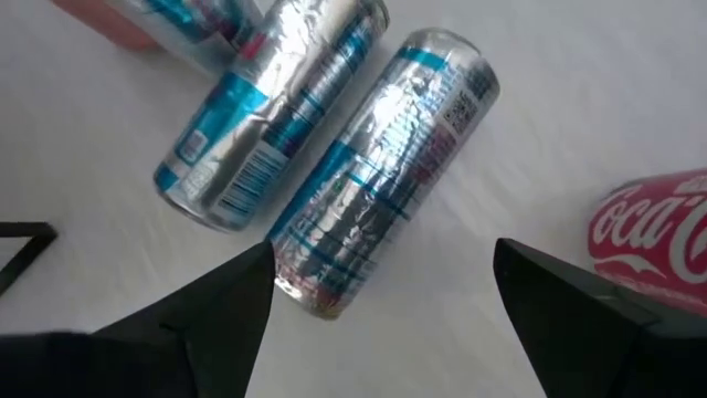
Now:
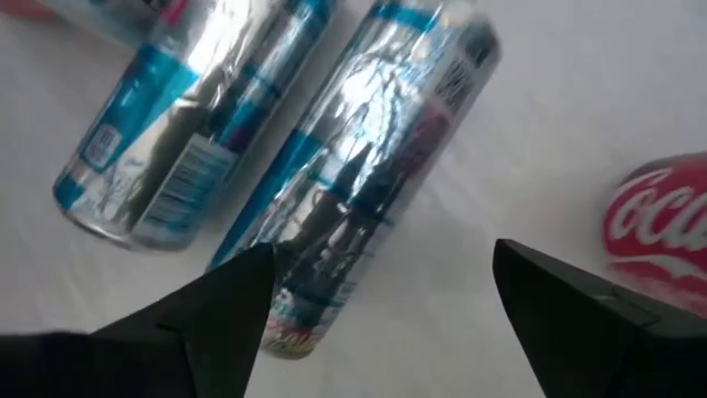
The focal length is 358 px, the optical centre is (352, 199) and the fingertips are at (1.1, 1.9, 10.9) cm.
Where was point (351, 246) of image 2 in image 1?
[375, 231]
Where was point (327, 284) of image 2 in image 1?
[354, 260]
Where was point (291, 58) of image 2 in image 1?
[334, 85]
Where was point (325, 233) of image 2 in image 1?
[355, 219]
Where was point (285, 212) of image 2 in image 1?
[325, 202]
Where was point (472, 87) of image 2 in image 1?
[475, 114]
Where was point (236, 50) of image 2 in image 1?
[294, 79]
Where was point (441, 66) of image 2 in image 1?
[449, 97]
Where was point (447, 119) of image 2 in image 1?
[455, 139]
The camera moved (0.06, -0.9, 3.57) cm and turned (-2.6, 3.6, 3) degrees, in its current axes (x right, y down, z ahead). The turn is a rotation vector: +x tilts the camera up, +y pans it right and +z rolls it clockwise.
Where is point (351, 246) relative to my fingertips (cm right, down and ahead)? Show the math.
Match in image 1: (375, 231)
Lens distortion: small
Corrected for the turn = (375, 231) rotated by (2.6, -3.6, -3) degrees = (354, 214)
Parallax in y = 214 - 246 = -32 px
Pixels from centre = 214 - 199 = 15 px
Depth = (focal length * move down - pixels from centre * move ahead) / parallax = (358 * (-0.9) - 15 * 3.57) / (-32) = (-322.2 - 53.55) / (-32) = -375.75 / (-32) = 11.7 cm
Right of the camera = (x - centre x) * depth / focal length = (351 - 352) * 11.7 / 358 = 0.0 cm
Down from the camera = (y - centre y) * depth / focal length = (246 - 199) * 11.7 / 358 = 1.5 cm
From the fingertips = (right, down, depth) - fingertips = (0.0, 1.5, 11.7) - (1.1, 1.9, 10.9) = (-1.1, -0.4, 0.8) cm
Between the fingers? maybe
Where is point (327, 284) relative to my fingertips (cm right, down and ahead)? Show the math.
Match in image 1: (354, 260)
Lens distortion: small
Corrected for the turn = (354, 260) rotated by (2.6, -3.6, -3) degrees = (334, 244)
Parallax in y = 244 - 284 = -40 px
Pixels from centre = 244 - 199 = 45 px
Depth = (focal length * move down - pixels from centre * move ahead) / parallax = (358 * (-0.9) - 45 * 3.57) / (-40) = (-322.2 - 160.65) / (-40) = -482.85 / (-40) = 12.1 cm
Right of the camera = (x - centre x) * depth / focal length = (327 - 352) * 12.1 / 358 = -0.8 cm
Down from the camera = (y - centre y) * depth / focal length = (284 - 199) * 12.1 / 358 = 2.9 cm
From the fingertips = (right, down, depth) - fingertips = (-0.8, 2.9, 12.1) - (1.1, 1.9, 10.9) = (-1.9, 1.0, 1.2) cm
Between the fingers? maybe
